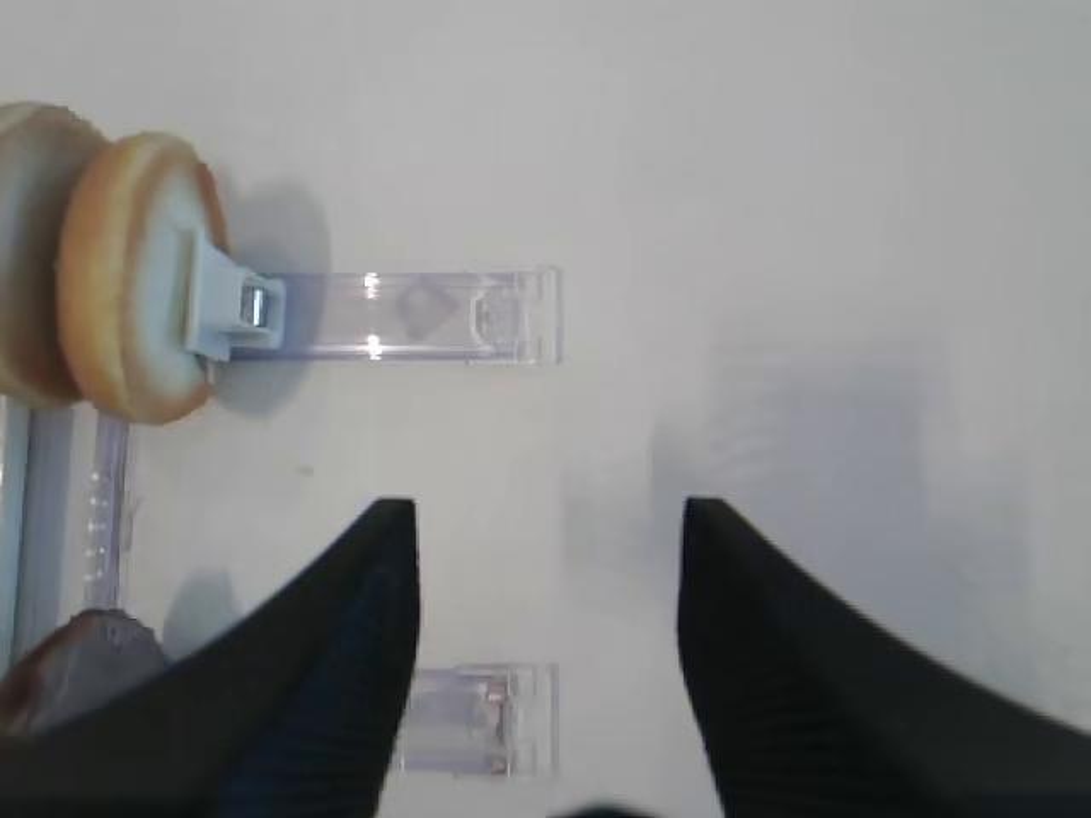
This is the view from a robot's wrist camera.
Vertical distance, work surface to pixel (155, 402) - 5.8 centimetres.
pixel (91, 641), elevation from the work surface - 6.2 centimetres.
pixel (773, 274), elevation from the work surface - 0.0 centimetres.
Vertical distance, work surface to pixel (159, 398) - 5.7 centimetres.
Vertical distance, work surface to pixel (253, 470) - 0.0 centimetres.
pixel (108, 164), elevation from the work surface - 8.9 centimetres.
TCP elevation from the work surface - 19.1 centimetres.
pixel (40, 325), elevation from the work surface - 7.9 centimetres.
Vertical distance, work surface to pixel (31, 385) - 7.8 centimetres.
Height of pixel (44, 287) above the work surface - 8.0 centimetres.
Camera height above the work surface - 31.5 centimetres.
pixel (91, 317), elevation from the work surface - 9.2 centimetres.
